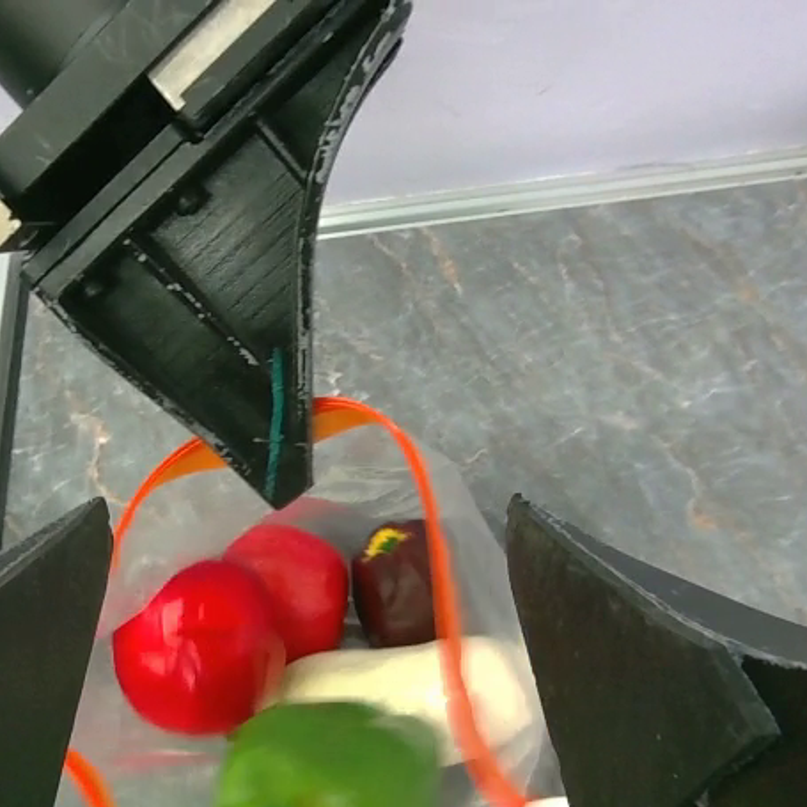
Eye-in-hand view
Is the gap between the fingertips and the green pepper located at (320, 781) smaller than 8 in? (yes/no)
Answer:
Yes.
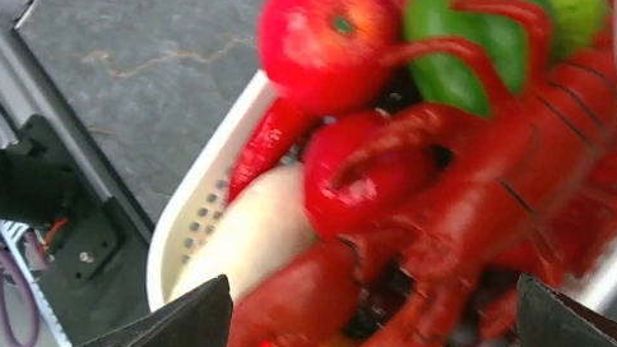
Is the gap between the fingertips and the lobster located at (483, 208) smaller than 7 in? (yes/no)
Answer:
Yes.
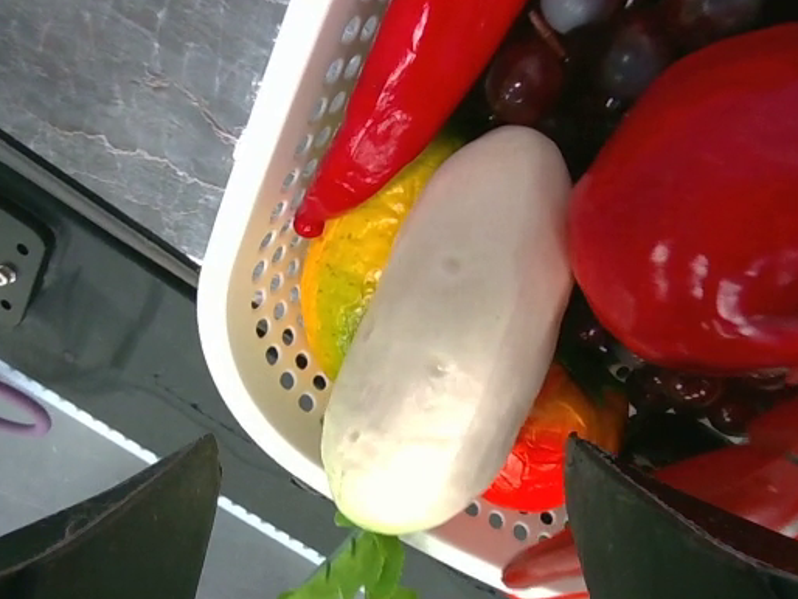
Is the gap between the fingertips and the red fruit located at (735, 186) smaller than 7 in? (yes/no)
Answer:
Yes.
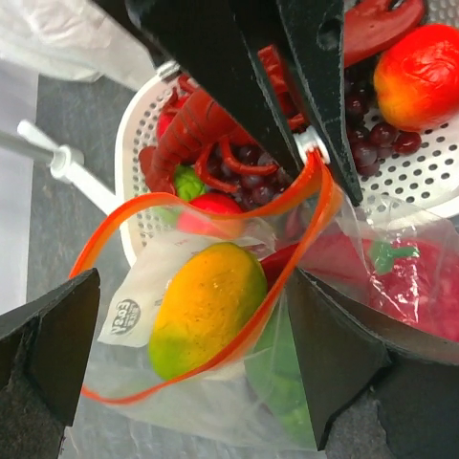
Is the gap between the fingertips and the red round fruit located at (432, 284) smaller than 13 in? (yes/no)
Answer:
Yes.
